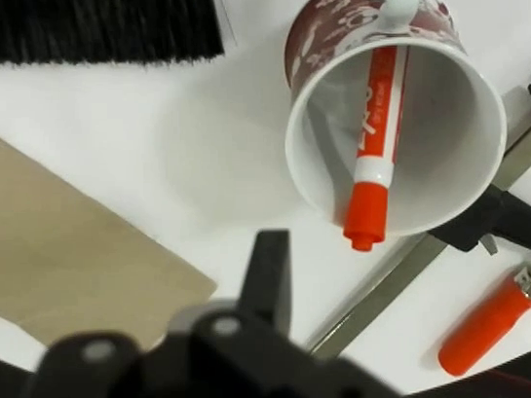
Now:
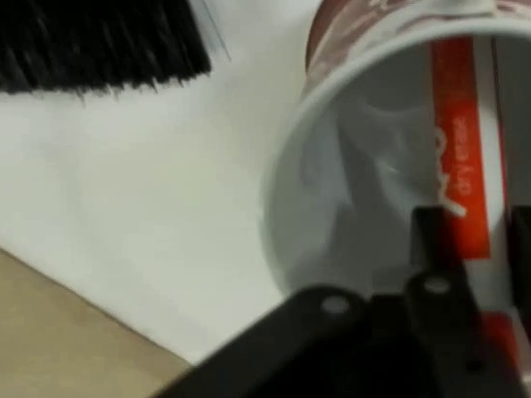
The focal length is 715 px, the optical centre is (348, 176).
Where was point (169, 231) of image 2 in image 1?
[180, 161]
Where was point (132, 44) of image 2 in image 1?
[177, 35]
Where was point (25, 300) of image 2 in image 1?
[69, 212]
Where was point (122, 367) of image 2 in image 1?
[133, 263]
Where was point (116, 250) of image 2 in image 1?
[141, 175]
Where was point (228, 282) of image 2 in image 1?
[218, 199]
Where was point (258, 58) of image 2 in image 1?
[254, 47]
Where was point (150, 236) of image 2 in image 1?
[167, 166]
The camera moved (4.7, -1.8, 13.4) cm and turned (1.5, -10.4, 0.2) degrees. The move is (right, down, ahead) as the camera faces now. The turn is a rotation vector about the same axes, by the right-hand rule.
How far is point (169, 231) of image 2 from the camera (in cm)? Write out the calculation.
In image 1: (180, 161)
Lens distortion: small
Corrected for the turn = (180, 161) rotated by (-1.5, 10.4, -0.2) degrees = (313, 180)
Parallax in x = 313 - 169 = 144 px
Pixels from centre = 313 - 348 = -35 px
Depth = (focal length · move right - pixels from centre · move ahead) / parallax = (715 · 4.7 - (-35) · 13.4) / 144 = (3360.5 - (-469)) / 144 = 3829.5 / 144 = 26.6 cm
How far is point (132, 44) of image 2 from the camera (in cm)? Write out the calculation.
In image 1: (177, 35)
Lens distortion: small
Corrected for the turn = (177, 35) rotated by (-1.5, 10.4, -0.2) degrees = (310, 58)
Parallax in x = 310 - 132 = 178 px
Pixels from centre = 310 - 348 = -38 px
Depth = (focal length · move right - pixels from centre · move ahead) / parallax = (715 · 4.7 - (-38) · 13.4) / 178 = (3360.5 - (-509.2)) / 178 = 3869.7 / 178 = 21.7 cm
